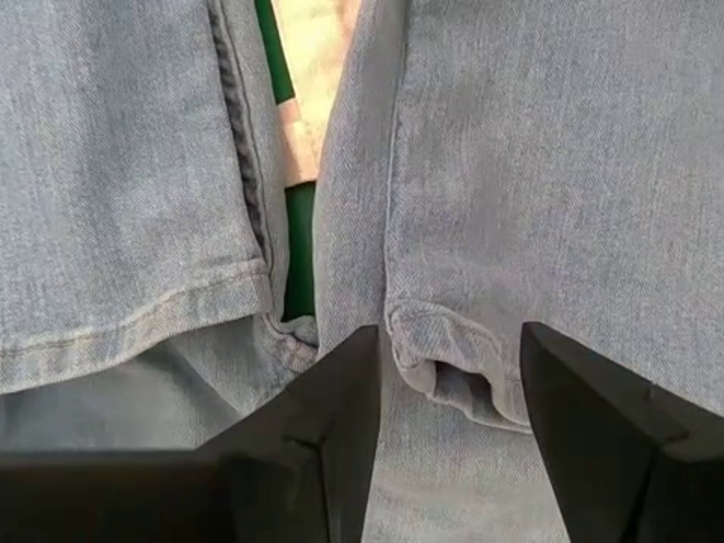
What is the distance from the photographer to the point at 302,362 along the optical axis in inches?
5.73

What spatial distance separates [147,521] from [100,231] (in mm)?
125

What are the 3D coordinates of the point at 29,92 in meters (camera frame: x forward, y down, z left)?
(0.144, -0.050, 0.093)

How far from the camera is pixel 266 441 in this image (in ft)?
0.197

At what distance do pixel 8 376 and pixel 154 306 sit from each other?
4.3cm

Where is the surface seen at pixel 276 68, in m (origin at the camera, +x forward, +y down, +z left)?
(0.157, -0.064, 0.027)

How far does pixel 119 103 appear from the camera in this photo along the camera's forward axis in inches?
5.79

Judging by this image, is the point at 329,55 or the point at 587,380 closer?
the point at 587,380

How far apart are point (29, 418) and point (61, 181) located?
0.244 ft

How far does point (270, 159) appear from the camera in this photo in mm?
151

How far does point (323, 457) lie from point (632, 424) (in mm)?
40

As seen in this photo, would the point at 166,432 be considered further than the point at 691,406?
Yes

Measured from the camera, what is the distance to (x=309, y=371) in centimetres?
8.1

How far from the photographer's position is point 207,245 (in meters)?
0.142

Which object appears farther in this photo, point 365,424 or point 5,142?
point 5,142

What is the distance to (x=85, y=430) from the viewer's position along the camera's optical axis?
157 millimetres

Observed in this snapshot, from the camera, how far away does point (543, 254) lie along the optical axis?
0.451ft

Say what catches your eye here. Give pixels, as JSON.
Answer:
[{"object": "jeans", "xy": [438, 359]}]
